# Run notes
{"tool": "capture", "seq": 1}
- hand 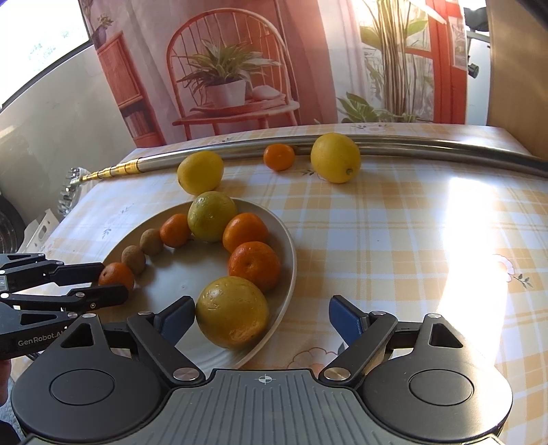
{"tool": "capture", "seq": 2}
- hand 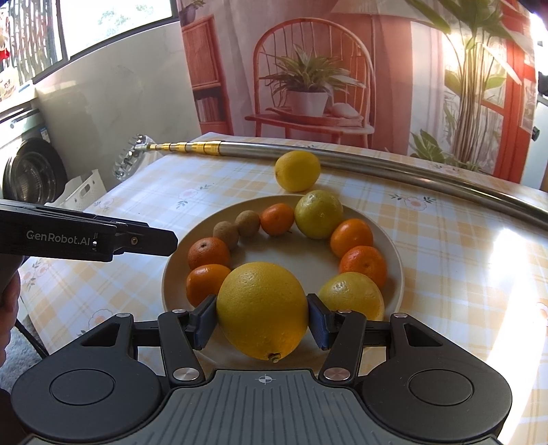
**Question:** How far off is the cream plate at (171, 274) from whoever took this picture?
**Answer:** 20.8 cm.

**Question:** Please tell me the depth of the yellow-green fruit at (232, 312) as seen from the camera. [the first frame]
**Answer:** 13.9 cm.

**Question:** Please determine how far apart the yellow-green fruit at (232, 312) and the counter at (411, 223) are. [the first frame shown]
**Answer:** 18.0 cm.

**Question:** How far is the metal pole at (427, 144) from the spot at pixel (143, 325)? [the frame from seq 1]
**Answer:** 34.6 cm.

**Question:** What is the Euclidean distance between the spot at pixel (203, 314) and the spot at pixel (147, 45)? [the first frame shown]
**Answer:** 91.6 cm.

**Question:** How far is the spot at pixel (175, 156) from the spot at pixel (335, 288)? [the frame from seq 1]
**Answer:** 34.3 cm.

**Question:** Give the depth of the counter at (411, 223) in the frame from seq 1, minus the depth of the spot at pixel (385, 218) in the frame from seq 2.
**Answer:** -6.2 cm.

